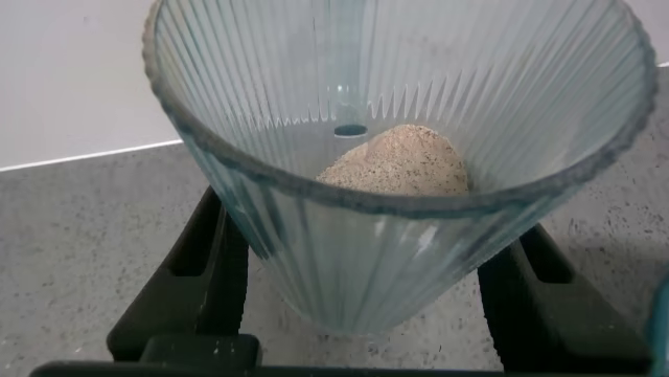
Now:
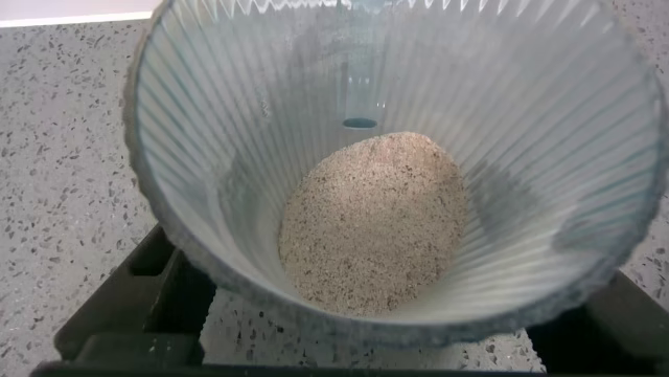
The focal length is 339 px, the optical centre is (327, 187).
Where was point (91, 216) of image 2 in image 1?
hidden
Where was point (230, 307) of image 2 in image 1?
[274, 304]
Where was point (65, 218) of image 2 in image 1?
hidden
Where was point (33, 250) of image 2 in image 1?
hidden
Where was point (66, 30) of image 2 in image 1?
[163, 150]
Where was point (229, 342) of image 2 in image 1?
[275, 323]
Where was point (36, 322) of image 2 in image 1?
hidden
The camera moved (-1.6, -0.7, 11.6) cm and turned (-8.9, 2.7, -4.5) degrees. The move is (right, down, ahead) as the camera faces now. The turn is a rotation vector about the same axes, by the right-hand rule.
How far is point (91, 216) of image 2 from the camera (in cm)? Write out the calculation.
Same point in image 1: hidden, so can't triangulate
Depth by eye ≈ 15.7 cm
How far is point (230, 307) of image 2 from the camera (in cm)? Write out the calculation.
Same point in image 1: (274, 304)
Lens distortion: small
Corrected for the turn = (274, 304) rotated by (8.9, -2.7, 4.5) degrees = (253, 244)
Shift in y = 244 − 307 = -63 px
Pixels from centre = 244 − 187 = 57 px
Depth = (focal length × move down − pixels from centre × move ahead) ÷ shift = (339 × (-0.7) − 57 × 11.6) ÷ (-63) = (-237.3 − 661.2) ÷ (-63) = -898.5 ÷ (-63) = 14.3 cm
